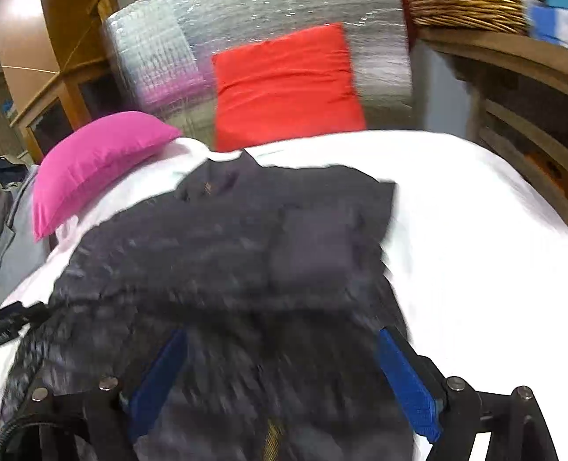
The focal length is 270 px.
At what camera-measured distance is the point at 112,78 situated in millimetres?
780

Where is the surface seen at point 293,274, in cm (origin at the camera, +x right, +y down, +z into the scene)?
(0.9, 4.0, 24.7)

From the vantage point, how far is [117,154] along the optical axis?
0.460 meters

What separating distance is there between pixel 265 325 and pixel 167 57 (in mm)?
944

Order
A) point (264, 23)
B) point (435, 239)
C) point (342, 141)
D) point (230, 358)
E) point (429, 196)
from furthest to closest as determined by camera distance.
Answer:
point (264, 23), point (342, 141), point (429, 196), point (435, 239), point (230, 358)

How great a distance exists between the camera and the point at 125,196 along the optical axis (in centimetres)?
52.1

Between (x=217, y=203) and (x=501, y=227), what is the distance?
15.94 inches

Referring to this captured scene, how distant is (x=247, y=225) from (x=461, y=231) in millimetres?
267

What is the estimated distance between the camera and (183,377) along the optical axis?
0.188m

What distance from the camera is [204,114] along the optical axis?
0.902 metres

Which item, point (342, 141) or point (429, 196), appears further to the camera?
point (342, 141)

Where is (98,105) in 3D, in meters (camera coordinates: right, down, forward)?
(-0.678, -0.482, 0.748)

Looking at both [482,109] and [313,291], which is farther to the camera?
[482,109]

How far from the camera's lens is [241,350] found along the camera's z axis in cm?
20.0

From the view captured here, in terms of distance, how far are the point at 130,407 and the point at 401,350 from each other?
0.310 feet

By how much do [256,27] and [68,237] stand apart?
2.639 feet

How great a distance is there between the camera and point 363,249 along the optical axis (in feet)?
0.782

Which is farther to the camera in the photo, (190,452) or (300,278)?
(300,278)

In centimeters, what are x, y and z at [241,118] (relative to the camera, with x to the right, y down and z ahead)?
(-11.2, -30.1, 67.1)

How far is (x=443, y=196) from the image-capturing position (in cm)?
33.3

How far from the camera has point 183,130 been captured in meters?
0.951

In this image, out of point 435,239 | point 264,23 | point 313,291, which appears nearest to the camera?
point 313,291

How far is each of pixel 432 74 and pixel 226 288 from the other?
0.905 meters
